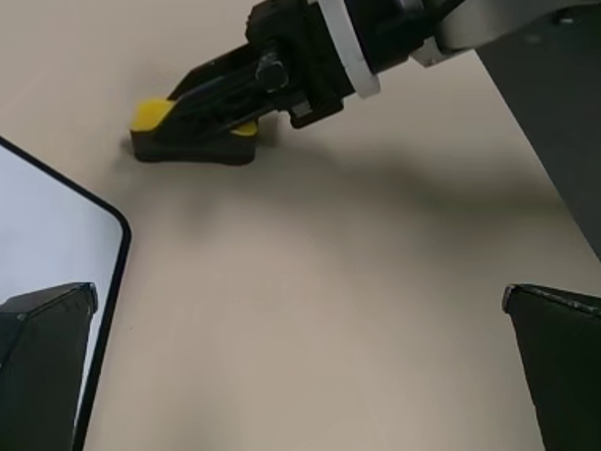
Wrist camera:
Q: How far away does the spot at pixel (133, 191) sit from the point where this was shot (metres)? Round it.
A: 0.35m.
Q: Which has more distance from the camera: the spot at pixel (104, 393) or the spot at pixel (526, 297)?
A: The spot at pixel (104, 393).
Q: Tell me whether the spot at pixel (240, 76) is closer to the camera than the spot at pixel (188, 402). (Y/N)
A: N.
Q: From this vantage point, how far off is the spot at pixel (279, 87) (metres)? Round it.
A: 0.32m.
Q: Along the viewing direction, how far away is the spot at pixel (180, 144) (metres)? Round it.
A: 0.36m.
